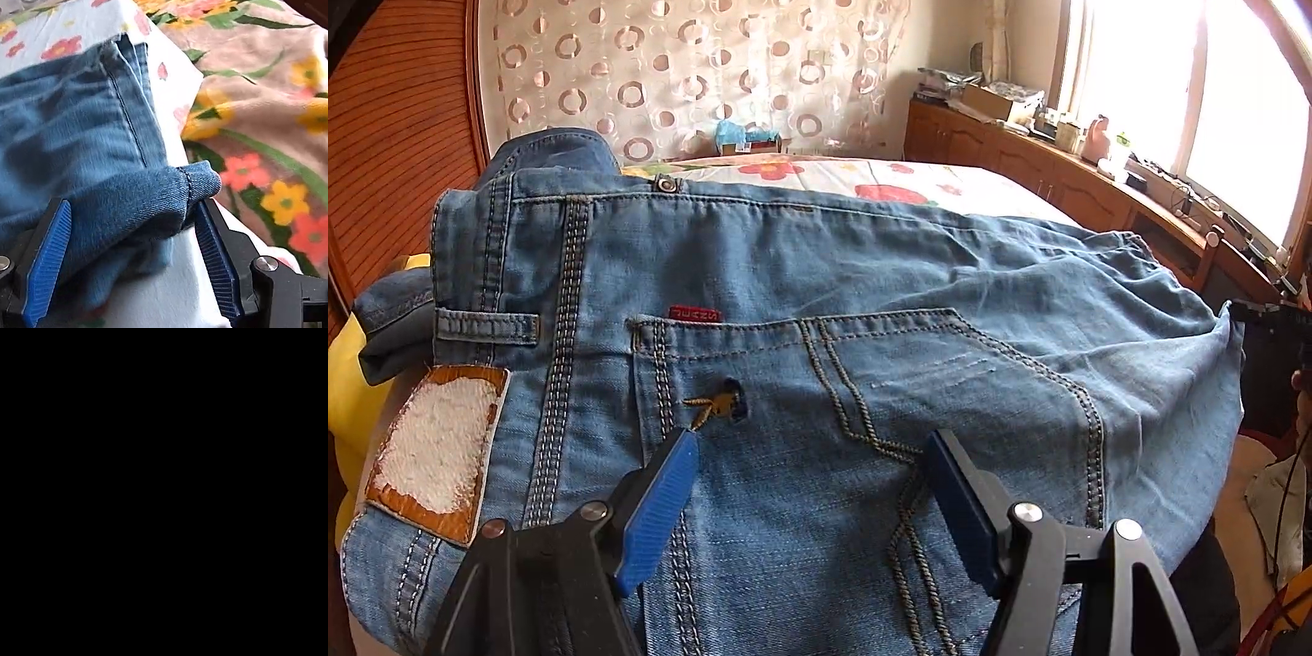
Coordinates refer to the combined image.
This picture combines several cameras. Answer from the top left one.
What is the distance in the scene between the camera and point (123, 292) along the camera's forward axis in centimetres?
12.8

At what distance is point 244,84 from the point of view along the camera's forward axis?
0.52 meters

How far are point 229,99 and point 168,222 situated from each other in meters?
0.43

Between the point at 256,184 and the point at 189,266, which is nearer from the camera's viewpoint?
the point at 189,266

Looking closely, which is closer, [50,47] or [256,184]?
[50,47]

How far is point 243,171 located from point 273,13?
0.47 meters

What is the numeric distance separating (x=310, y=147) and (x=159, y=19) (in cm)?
58.2

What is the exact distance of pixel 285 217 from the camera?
0.36m

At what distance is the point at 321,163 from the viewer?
388mm

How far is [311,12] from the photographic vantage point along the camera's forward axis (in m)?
1.29

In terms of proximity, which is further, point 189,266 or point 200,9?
point 200,9

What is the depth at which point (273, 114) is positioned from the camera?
459mm

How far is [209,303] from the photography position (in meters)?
0.12

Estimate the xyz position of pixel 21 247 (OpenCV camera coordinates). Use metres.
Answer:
(-0.042, 0.026, 0.083)

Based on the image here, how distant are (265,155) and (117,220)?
363 millimetres

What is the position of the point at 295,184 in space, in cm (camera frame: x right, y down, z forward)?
(17.7, 3.1, 38.6)

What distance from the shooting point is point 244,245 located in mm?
90
